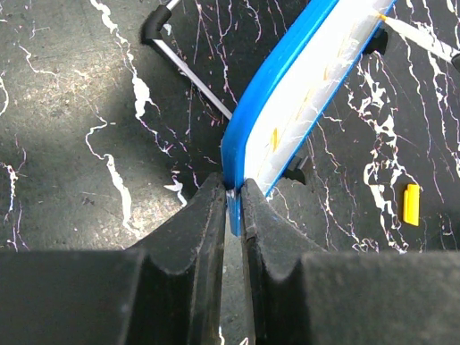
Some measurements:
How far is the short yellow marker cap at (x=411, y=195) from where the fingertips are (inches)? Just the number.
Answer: 12.1
